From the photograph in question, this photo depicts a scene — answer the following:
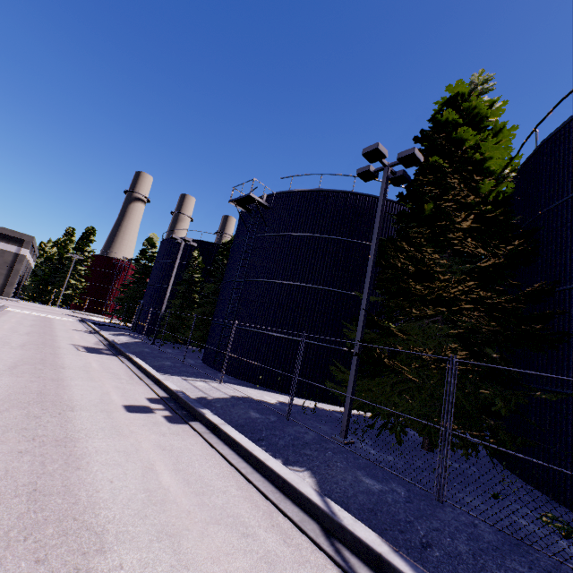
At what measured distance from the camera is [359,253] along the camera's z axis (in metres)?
16.6

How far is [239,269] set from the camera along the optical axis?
62.9ft

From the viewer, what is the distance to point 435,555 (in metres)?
4.50

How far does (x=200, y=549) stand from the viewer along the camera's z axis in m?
3.63

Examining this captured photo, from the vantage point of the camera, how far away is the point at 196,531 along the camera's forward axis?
3.93 m

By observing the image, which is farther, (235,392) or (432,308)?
(235,392)

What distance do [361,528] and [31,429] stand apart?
6.45 m

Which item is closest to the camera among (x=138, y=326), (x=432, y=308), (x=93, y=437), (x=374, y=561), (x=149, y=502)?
(x=374, y=561)

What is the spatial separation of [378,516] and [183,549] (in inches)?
142

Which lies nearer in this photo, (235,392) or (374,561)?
(374,561)

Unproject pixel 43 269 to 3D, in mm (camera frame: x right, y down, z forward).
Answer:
(-45497, -3100, 53625)

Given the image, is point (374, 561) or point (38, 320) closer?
point (374, 561)

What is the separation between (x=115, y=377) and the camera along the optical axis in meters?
11.4

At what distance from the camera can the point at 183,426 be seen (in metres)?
7.70

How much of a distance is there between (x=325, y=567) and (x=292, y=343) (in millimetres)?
12168

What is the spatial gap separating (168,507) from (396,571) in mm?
3254

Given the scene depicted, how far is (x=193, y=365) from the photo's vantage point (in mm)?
18203

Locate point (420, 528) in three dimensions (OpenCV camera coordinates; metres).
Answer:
(2.37, 4.28, 5.07)

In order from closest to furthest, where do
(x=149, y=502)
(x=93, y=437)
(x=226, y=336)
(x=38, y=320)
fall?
1. (x=149, y=502)
2. (x=93, y=437)
3. (x=226, y=336)
4. (x=38, y=320)

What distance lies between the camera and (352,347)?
9898 mm

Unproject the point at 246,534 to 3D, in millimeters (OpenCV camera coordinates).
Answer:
(-567, 3533, 4074)

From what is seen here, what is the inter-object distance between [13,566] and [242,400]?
9.02 m

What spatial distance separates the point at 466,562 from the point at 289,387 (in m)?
11.4
